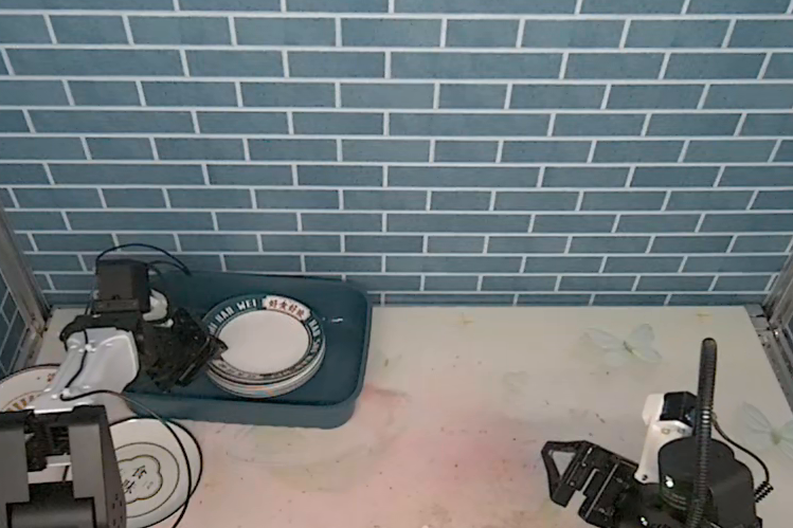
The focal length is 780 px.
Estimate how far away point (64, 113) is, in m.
1.027
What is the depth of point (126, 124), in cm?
103.8
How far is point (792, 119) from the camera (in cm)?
103.0
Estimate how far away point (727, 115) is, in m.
1.029
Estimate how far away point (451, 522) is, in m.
1.001
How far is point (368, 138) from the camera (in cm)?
105.4
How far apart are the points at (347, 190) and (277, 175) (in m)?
0.101
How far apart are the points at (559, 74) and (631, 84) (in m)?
0.094
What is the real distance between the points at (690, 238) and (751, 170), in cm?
13.1
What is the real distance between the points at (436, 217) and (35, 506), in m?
0.708
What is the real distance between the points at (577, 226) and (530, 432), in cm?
31.7
